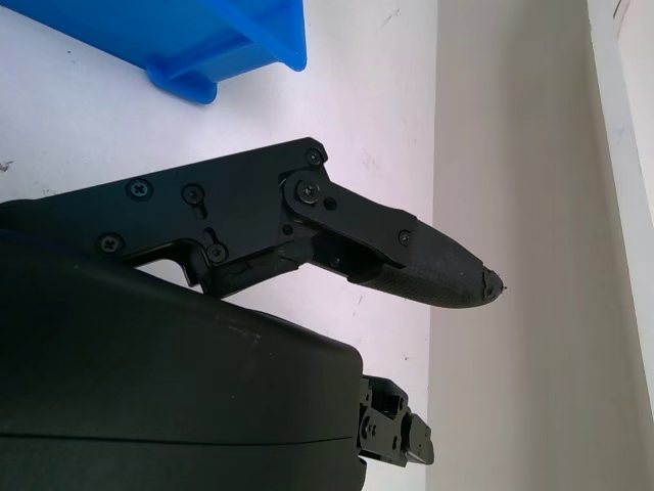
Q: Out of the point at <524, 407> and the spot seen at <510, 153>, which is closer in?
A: The point at <524, 407>
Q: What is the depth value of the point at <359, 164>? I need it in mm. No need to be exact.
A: Approx. 392 mm
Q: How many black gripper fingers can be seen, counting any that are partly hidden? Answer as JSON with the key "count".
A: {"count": 2}
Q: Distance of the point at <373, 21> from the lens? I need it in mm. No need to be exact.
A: Approx. 456 mm
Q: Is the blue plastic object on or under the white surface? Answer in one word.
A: On
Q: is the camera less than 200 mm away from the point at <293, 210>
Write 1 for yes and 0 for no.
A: 1
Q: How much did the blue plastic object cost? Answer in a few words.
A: Can't tell from the photo.
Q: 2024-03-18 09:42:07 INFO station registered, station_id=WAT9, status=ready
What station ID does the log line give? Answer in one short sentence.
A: The station ID is WAT9.
